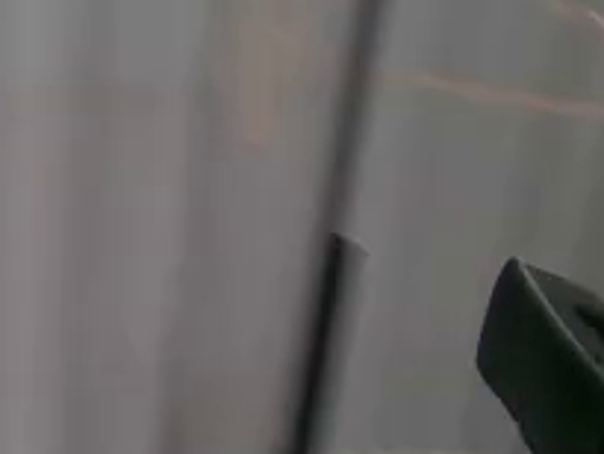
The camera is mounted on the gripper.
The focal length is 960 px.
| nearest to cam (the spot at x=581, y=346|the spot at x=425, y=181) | spot at x=581, y=346 |
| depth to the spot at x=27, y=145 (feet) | 4.6 |
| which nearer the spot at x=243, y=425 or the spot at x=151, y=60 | spot at x=151, y=60 |
